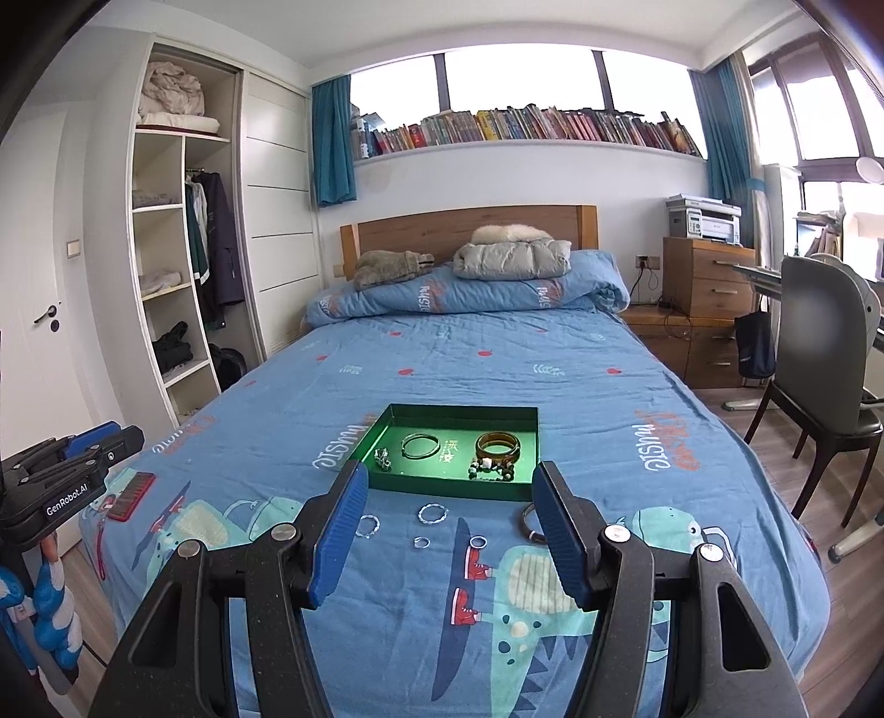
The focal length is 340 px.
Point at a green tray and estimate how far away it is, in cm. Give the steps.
Location: (468, 427)
Opposite edges: (354, 449), (538, 454)
Apparent size = sqrt((538 - 354)^2 + (454 - 449)^2) = 184 px
Real size ≈ 31.1 cm
Depth = focal length * real size / apparent size = 340 * 31.1 / 184 = 57.5 cm
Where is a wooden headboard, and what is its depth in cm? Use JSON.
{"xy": [431, 233], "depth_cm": 189.5}
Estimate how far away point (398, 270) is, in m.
1.581
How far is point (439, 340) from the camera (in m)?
1.197
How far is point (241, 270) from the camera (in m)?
1.454
